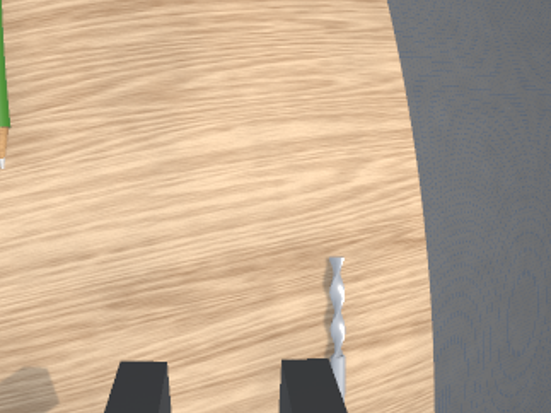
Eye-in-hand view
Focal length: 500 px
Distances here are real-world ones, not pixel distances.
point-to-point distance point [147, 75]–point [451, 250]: 106.9 cm
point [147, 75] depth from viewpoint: 19.1 cm
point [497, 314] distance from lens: 121.3 cm
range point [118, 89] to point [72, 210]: 5.1 cm
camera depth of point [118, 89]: 18.6 cm
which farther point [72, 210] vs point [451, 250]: point [451, 250]
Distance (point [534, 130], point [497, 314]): 51.8 cm
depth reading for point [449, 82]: 113.0 cm
